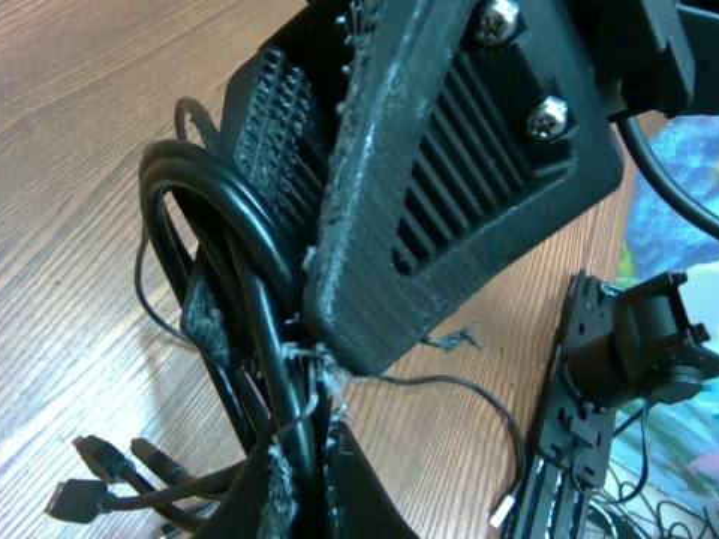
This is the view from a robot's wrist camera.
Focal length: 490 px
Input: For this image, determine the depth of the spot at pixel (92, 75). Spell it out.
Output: fifty-one centimetres
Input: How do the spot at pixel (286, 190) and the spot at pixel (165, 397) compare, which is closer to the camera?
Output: the spot at pixel (286, 190)
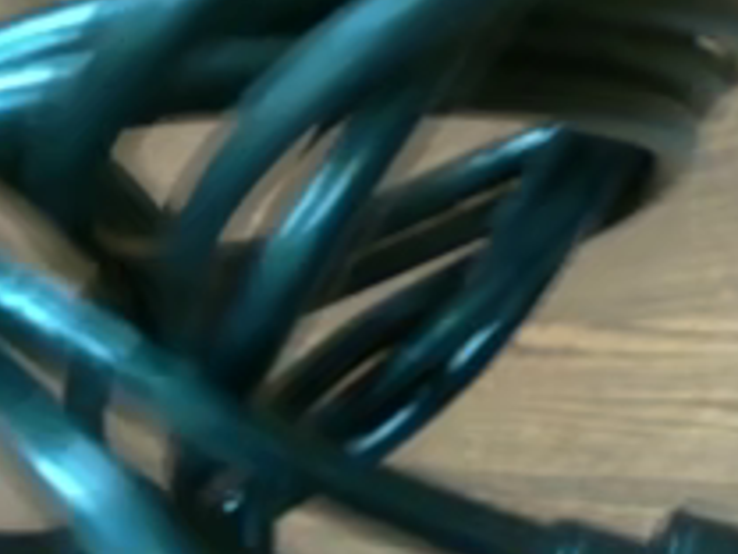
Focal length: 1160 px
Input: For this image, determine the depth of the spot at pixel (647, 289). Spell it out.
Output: fifty centimetres
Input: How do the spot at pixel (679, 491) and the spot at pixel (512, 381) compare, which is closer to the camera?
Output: the spot at pixel (679, 491)
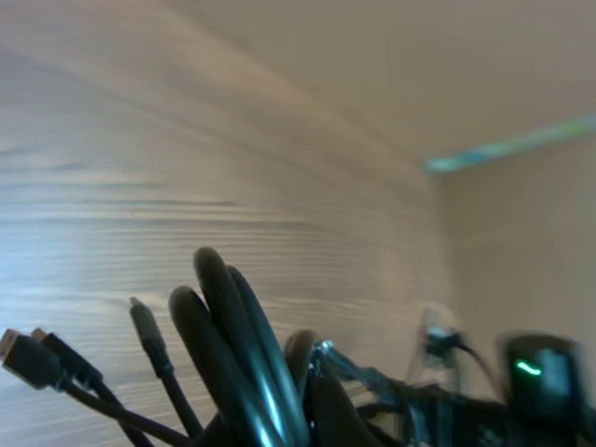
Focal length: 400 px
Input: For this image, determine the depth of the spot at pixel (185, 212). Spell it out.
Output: forty-five centimetres
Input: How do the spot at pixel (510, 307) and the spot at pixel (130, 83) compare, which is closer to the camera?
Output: the spot at pixel (130, 83)
